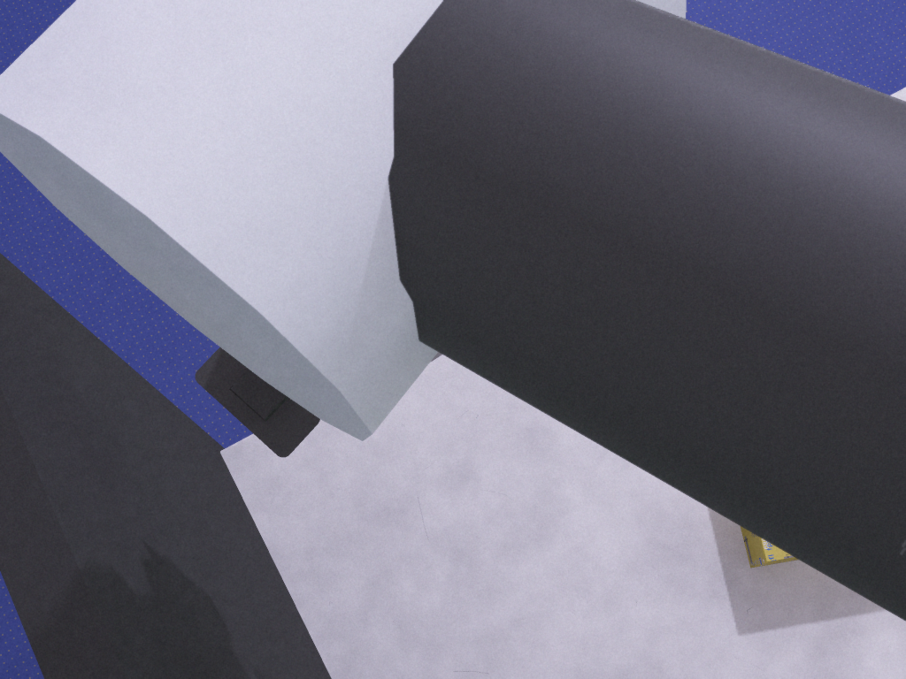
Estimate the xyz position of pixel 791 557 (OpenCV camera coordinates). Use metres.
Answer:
(0.220, 0.142, 0.658)

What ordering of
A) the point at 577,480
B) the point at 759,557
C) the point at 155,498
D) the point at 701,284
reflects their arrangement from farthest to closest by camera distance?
the point at 577,480 > the point at 759,557 > the point at 155,498 > the point at 701,284

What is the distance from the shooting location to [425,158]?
6.51 inches

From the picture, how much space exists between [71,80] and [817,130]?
0.382ft

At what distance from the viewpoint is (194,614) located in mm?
395

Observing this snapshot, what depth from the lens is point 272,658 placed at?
0.506 m

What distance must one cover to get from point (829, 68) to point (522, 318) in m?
1.509

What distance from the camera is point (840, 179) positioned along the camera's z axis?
0.470 feet

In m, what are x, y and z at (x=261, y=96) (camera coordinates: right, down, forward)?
(-0.030, -0.038, 0.160)

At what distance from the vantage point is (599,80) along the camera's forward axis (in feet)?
0.519

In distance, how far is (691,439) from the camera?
0.505 ft

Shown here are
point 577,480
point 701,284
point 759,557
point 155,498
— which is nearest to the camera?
point 701,284

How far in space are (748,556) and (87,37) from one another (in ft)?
2.029

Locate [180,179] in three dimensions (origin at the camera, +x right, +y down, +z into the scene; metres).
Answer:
(-0.042, -0.025, 0.156)

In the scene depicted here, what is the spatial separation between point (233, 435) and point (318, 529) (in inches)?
26.69

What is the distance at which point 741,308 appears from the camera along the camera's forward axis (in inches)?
5.66

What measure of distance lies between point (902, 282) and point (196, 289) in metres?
0.119

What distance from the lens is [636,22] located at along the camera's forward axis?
0.549 feet

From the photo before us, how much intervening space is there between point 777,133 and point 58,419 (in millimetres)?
279

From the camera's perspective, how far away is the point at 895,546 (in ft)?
0.464

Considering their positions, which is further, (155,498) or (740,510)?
(155,498)

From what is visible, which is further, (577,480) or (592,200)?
(577,480)

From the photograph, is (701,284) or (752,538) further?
(752,538)
